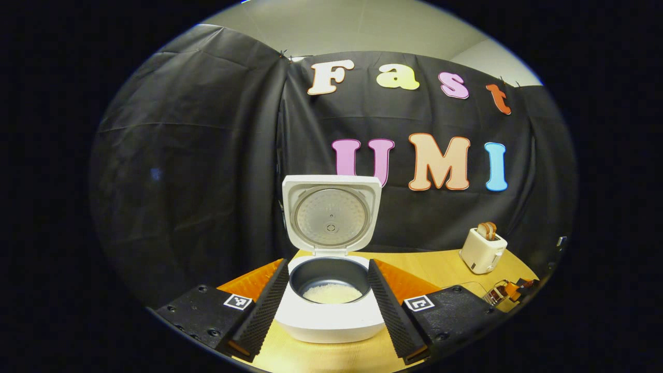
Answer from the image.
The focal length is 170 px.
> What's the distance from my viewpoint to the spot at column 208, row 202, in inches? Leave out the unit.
18.8
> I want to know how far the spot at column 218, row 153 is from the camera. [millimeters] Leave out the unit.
498
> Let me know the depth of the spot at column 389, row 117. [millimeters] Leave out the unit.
661
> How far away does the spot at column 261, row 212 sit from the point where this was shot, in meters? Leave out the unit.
0.723
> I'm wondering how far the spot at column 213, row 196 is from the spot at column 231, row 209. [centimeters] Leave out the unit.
11.2
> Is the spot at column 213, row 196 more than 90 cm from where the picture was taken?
Nope.
